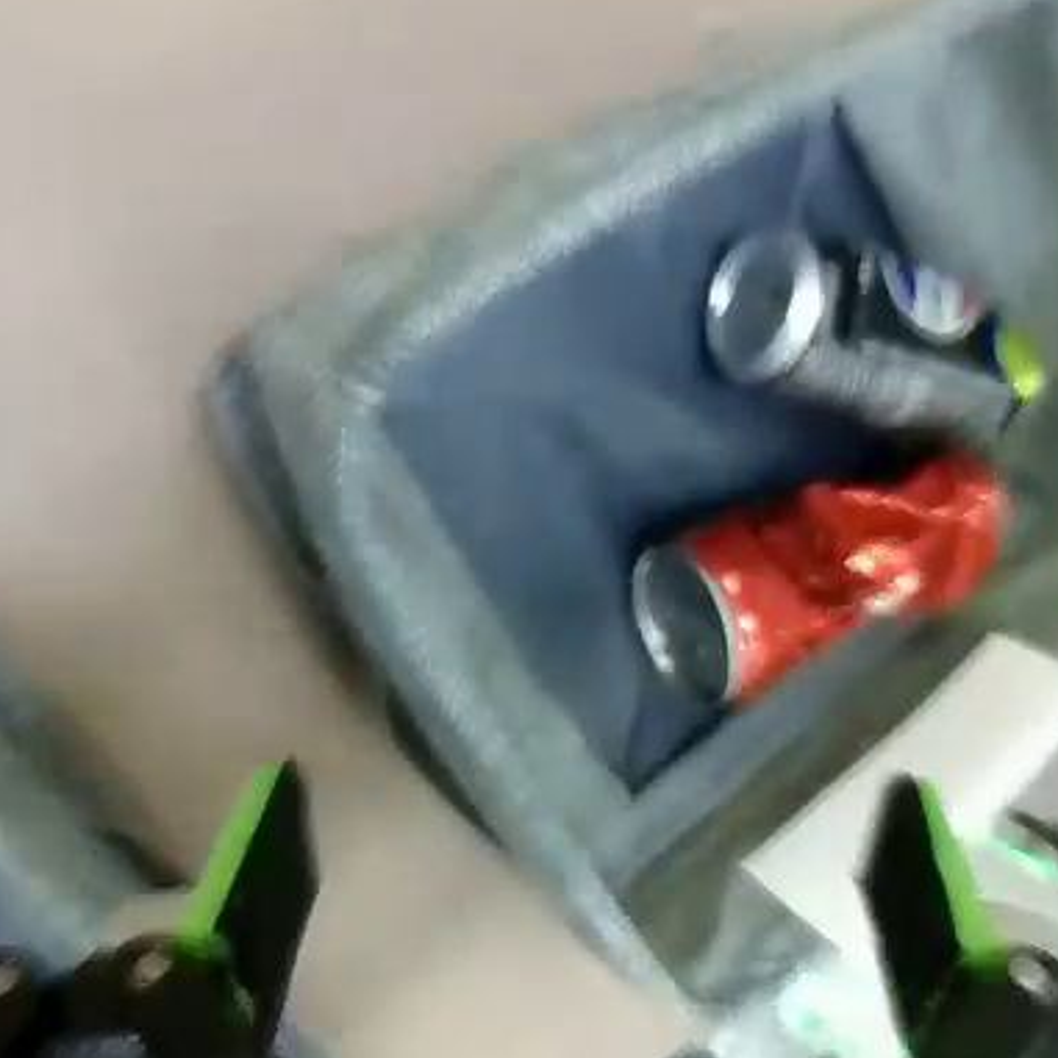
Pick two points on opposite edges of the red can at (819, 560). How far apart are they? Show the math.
Actual span ≈ 4.6 cm
Edges: (790, 495), (850, 629)
Apparent span = √((850 − 790)² + (629 − 495)²) = 147 px
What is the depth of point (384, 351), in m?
0.168
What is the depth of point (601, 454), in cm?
31.2
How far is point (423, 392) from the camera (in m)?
0.282
